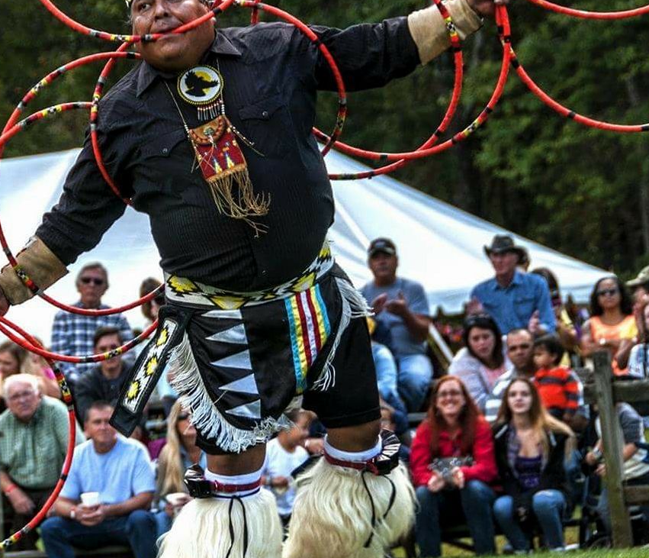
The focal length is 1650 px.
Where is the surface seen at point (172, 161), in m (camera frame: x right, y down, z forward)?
(-0.55, -0.43, 6.01)

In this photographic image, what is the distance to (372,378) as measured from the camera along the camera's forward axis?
630 centimetres

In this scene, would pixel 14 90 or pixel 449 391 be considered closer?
pixel 449 391

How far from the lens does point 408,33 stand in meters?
6.15

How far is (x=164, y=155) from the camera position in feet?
19.7

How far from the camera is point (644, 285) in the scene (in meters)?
13.9

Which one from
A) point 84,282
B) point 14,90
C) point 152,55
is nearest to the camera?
point 152,55

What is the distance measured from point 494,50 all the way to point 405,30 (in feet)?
74.5

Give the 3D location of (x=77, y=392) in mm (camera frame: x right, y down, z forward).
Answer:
(-1887, 869, 12605)

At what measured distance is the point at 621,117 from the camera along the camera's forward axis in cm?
2561

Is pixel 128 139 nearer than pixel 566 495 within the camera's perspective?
Yes

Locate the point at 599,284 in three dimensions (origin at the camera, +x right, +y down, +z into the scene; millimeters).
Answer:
(2294, 42, 13942)

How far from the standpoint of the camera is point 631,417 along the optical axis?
1200 centimetres

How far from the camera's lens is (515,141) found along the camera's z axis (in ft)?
91.1

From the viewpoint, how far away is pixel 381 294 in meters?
13.9

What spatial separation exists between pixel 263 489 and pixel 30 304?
10.5 metres

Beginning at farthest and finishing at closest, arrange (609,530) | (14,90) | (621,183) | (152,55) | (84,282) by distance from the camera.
(14,90)
(621,183)
(84,282)
(609,530)
(152,55)

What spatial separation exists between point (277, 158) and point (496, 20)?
1.05m

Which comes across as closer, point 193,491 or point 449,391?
point 193,491

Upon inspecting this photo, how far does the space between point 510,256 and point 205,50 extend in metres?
8.33

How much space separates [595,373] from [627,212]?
2055 cm

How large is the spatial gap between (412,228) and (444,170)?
15.0 meters

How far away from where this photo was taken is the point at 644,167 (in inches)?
952
